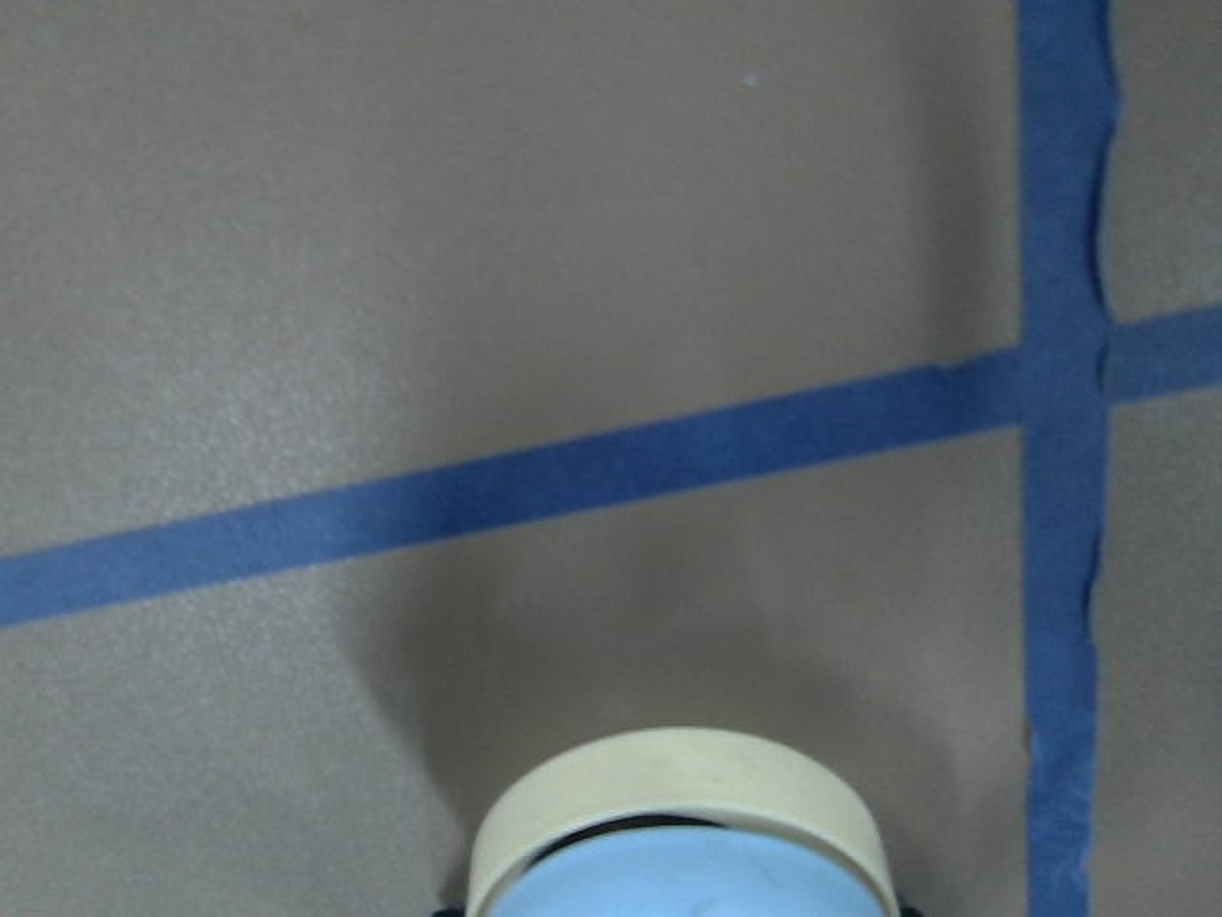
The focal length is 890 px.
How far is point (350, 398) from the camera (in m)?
0.12
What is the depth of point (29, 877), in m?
0.16
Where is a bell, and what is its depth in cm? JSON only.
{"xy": [678, 870], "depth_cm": 11.0}
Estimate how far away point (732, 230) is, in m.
0.11
